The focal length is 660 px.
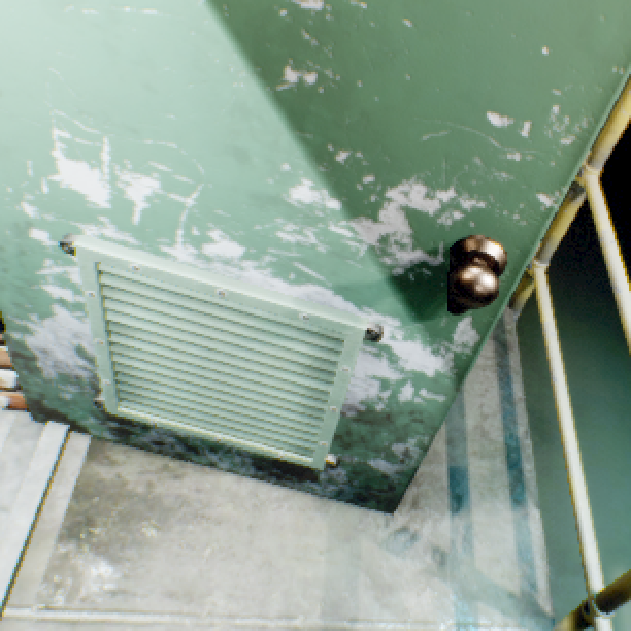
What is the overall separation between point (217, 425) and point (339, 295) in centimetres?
66

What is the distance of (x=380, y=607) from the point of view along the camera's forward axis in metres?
1.86

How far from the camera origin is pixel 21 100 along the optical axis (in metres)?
1.20

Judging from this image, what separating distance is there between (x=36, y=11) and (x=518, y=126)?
0.73 metres

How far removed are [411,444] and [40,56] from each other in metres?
1.14

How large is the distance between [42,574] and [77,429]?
0.40 meters

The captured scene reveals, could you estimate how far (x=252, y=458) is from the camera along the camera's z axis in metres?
1.96

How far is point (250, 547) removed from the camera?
6.36 feet

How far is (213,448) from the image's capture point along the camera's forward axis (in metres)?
1.97

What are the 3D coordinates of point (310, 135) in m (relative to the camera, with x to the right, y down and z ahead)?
(0.00, -0.29, 1.08)

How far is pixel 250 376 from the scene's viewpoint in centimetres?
161

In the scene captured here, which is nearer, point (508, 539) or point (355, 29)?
point (355, 29)

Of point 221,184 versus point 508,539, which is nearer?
point 221,184

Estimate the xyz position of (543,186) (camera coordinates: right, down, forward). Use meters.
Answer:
(0.37, -0.21, 1.01)

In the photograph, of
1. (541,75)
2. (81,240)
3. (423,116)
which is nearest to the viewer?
(541,75)

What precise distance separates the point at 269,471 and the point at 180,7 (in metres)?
1.35

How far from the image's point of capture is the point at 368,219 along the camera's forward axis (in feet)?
3.84

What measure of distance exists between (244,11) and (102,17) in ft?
0.73

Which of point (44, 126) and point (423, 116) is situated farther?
point (44, 126)

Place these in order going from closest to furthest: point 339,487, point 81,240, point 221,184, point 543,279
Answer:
point 221,184 → point 81,240 → point 339,487 → point 543,279

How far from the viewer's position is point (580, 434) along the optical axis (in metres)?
3.45

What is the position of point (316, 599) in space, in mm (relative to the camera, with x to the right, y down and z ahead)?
(21, 777, 1864)

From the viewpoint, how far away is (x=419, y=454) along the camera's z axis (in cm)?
172
